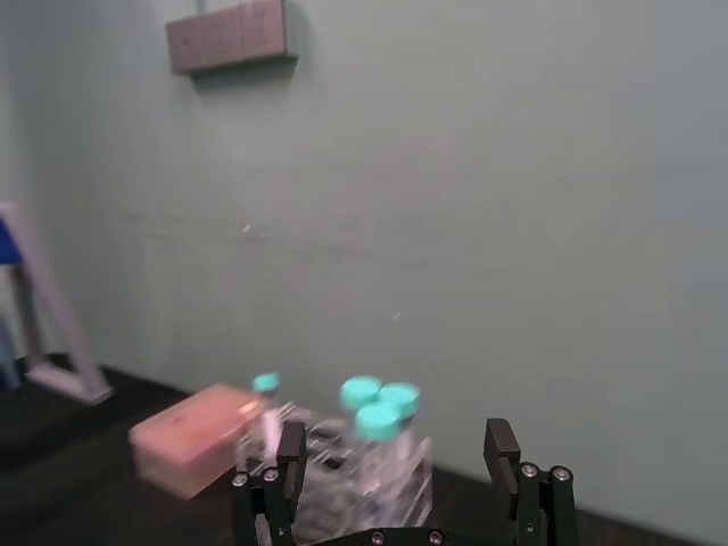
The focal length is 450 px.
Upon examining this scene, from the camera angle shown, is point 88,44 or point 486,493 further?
point 88,44

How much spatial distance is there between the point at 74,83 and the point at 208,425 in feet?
3.165

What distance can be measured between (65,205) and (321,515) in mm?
1126

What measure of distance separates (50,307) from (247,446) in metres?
0.361

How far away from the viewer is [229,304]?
0.962 m

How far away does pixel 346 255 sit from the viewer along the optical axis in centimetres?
79.9

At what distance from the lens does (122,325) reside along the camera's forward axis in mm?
1161

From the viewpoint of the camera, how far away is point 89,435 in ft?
1.763

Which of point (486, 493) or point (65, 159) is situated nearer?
point (486, 493)

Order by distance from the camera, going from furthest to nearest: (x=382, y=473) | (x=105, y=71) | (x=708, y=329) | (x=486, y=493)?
(x=105, y=71)
(x=708, y=329)
(x=486, y=493)
(x=382, y=473)

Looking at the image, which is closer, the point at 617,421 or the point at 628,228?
the point at 628,228

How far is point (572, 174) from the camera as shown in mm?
608

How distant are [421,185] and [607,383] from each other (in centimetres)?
40.5

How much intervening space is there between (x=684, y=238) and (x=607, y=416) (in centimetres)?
27.9

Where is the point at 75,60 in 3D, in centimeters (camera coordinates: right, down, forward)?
(-65.0, -48.2, 100.3)

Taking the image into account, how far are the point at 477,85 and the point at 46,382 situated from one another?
76.5cm

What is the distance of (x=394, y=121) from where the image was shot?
0.702m

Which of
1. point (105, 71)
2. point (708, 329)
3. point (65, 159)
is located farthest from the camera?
point (65, 159)

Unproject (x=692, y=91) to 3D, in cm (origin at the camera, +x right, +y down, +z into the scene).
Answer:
(39.3, -21.8, 53.0)

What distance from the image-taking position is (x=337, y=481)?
1.267 ft

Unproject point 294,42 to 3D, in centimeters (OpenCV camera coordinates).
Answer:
(-11.4, -38.2, 73.5)

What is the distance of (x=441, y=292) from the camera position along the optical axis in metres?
0.734

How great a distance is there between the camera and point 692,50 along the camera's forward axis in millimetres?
521
